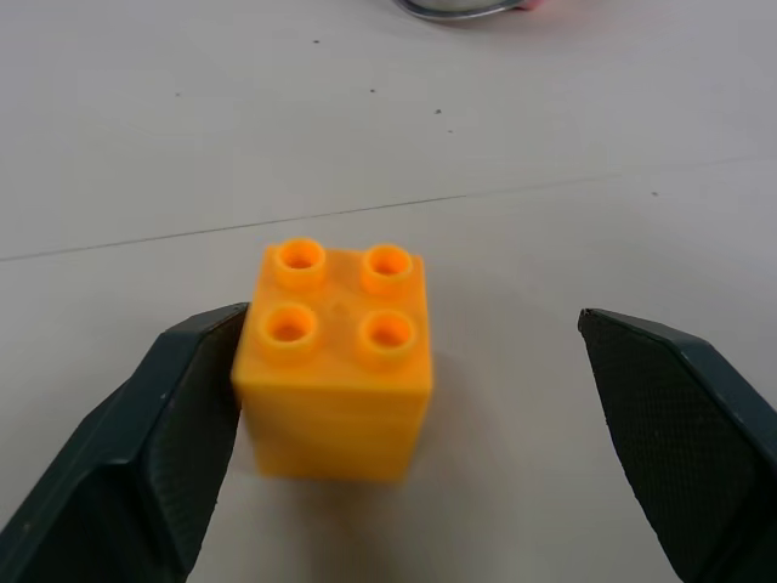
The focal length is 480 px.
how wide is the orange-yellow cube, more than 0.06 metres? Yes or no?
no

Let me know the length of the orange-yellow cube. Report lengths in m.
0.048 metres

